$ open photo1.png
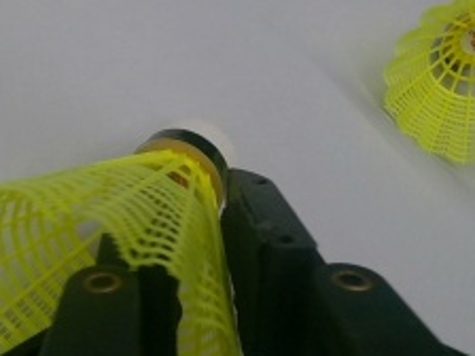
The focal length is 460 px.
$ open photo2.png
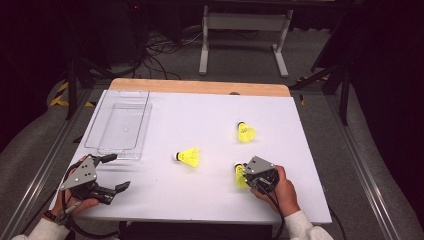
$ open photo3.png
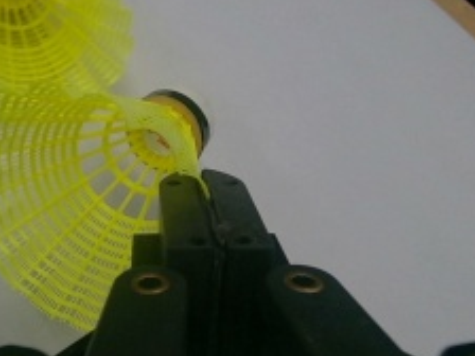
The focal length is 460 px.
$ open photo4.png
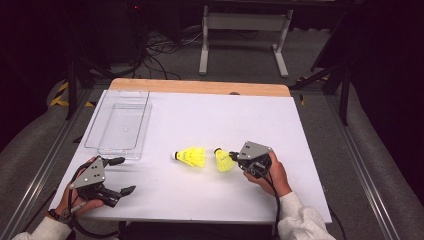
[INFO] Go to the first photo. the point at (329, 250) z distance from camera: 158 mm
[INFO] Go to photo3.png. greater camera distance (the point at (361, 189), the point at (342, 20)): the point at (342, 20)
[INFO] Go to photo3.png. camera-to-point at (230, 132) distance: 215 mm
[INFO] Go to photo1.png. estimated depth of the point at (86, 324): 58 mm
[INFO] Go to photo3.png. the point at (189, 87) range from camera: 220 mm
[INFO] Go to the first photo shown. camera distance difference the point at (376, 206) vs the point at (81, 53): 30 mm
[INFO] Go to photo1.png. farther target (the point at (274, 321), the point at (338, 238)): the point at (338, 238)
